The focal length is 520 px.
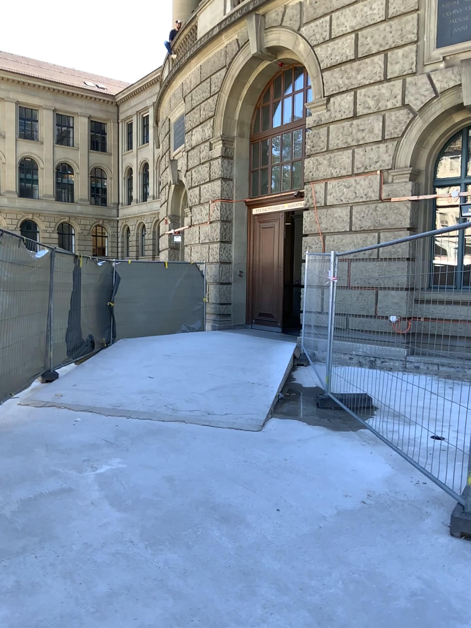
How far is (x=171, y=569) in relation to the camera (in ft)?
8.77

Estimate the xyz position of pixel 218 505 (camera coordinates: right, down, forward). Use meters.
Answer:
(-0.12, 1.28, 3.46)

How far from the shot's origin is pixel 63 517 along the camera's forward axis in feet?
10.6

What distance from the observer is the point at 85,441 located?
4.72 meters

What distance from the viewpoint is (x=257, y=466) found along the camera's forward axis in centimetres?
425

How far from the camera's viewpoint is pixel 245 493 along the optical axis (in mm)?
3684

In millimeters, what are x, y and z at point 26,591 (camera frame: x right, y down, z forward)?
(-989, 1318, 2467)

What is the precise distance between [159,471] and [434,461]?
2072 millimetres

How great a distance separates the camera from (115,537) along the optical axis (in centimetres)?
299

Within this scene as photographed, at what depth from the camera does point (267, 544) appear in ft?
9.69

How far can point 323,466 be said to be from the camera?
4293 mm

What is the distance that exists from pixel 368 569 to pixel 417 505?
3.29ft

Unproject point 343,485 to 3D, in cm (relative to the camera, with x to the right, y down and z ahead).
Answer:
(80, 129, 388)

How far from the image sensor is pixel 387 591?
2.57 m
